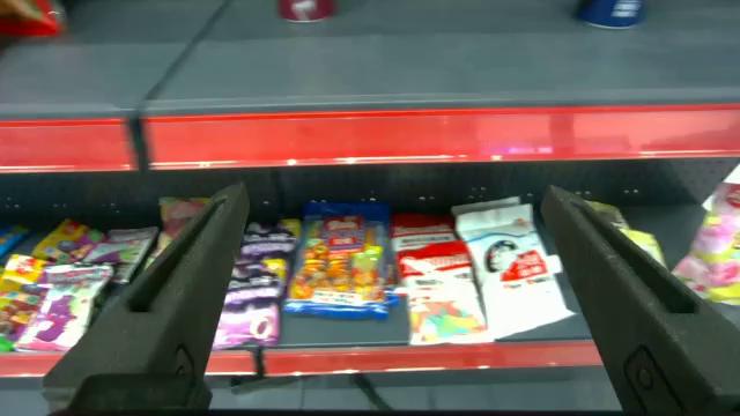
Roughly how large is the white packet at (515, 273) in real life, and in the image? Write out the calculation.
True size ~ 21.2 cm
Edges: (494, 209), (533, 328)
Size in pixels = sqrt((533 - 494)**2 + (328 - 209)**2) = 125 px
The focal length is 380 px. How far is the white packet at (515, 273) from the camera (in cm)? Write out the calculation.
Depth = focal length * true size / size in pixels = 380 * 21.2 / 125 = 64.4 cm
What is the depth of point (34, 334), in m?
0.602
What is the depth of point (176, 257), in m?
0.093
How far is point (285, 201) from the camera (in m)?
0.745
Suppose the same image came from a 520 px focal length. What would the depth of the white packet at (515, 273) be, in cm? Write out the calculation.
Depth = focal length * true size / size in pixels = 520 * 21.2 / 125 = 88.2 cm
